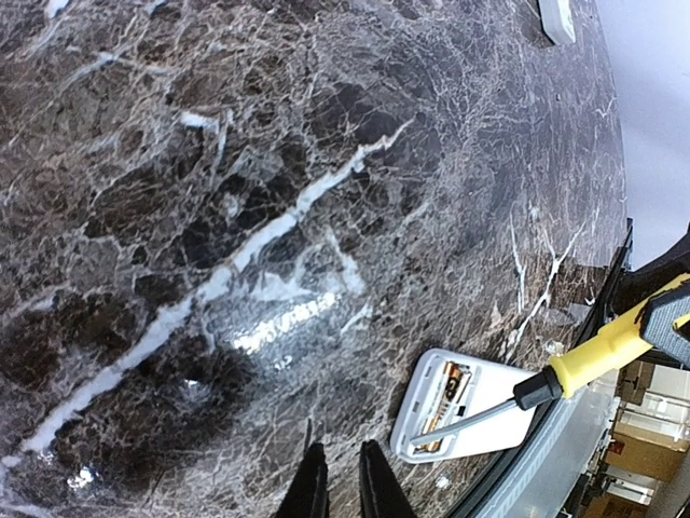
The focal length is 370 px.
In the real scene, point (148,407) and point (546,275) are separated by 26.7 centimetres, point to point.
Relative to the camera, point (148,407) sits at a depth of 9.0 centimetres.
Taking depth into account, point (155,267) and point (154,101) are 4.4 centimetres apart.
